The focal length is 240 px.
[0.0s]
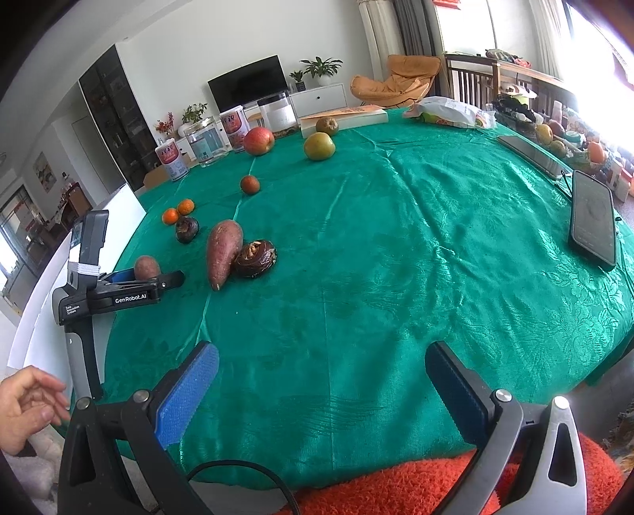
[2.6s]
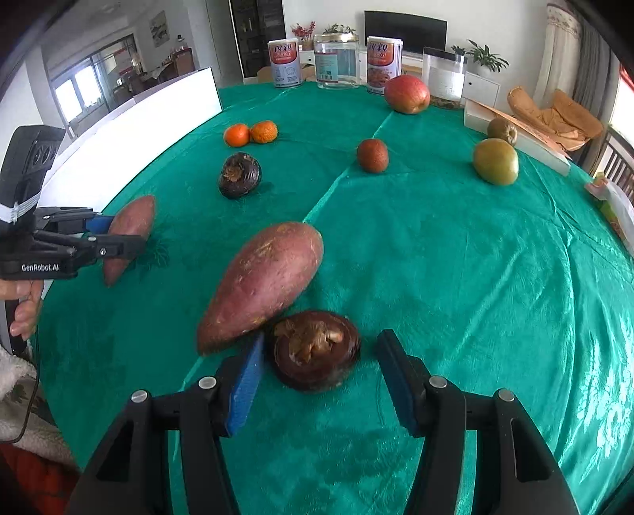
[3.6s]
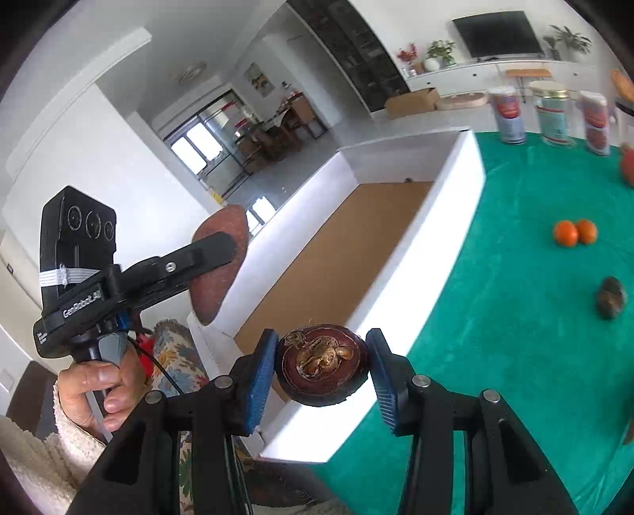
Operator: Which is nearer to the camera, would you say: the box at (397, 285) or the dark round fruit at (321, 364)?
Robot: the dark round fruit
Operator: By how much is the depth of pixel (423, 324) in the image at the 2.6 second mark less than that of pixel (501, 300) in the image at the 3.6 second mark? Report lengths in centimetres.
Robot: 7.6 centimetres
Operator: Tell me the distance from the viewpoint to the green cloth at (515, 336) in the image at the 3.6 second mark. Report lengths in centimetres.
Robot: approximately 17.2 centimetres
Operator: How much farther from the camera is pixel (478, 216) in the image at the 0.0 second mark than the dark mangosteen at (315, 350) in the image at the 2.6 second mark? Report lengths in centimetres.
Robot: 11.9 centimetres
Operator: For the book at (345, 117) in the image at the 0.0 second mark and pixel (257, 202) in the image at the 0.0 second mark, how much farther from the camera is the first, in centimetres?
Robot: approximately 13.3 centimetres
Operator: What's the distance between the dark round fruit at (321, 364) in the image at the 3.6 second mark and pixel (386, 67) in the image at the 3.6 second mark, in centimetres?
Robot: approximately 342.3 centimetres
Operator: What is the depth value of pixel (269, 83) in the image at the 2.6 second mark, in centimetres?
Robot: approximately 46.6 centimetres
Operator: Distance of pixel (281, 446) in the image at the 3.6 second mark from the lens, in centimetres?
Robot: approximately 15.8 centimetres
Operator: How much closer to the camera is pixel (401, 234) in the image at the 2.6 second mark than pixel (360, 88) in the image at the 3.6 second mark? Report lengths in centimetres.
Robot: 251.2 centimetres
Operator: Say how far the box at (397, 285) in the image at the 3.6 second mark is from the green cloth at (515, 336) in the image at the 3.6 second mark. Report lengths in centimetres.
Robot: approximately 13.5 centimetres
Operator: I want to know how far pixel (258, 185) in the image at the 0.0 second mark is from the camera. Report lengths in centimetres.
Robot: approximately 36.0 centimetres
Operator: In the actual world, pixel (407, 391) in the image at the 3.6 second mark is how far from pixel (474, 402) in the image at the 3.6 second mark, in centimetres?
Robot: approximately 2.7 centimetres
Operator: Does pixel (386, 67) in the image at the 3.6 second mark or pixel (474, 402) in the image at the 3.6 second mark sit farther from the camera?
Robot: pixel (386, 67) in the image at the 3.6 second mark
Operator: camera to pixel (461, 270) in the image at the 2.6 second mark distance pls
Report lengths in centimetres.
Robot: approximately 14.6 centimetres
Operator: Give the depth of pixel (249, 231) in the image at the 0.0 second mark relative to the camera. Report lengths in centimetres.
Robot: approximately 29.6 centimetres
